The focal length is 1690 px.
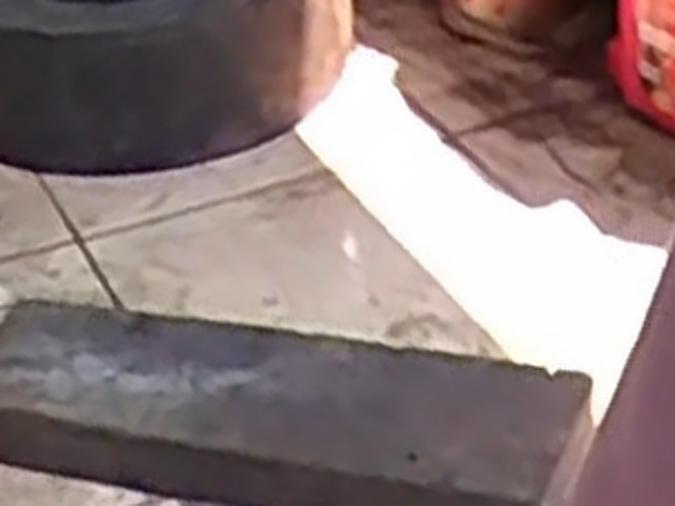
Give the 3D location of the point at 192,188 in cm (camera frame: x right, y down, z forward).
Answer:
(-14.4, -6.4, 166.9)

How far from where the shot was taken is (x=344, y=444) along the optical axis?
1263 mm

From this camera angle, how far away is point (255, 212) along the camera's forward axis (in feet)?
5.378

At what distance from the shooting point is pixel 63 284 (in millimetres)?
1557

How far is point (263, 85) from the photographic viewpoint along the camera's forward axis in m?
1.674

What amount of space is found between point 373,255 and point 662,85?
34.3 centimetres

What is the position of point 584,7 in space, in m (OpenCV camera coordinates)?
(0.256, -0.255, 1.772)

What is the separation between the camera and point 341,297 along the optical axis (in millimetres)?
1505

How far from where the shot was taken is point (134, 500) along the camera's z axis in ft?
4.195

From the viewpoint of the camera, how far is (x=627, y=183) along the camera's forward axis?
5.315 feet

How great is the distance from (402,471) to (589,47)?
0.672 meters

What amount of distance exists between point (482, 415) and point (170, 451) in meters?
0.236

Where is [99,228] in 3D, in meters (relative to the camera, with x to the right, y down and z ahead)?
(-0.230, -0.024, 1.623)

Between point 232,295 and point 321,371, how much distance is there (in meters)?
0.202

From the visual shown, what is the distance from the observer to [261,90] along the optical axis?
5.488 ft

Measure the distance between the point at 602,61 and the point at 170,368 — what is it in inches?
26.10

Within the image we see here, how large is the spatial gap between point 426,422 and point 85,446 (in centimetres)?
25.7

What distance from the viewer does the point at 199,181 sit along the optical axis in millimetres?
1674
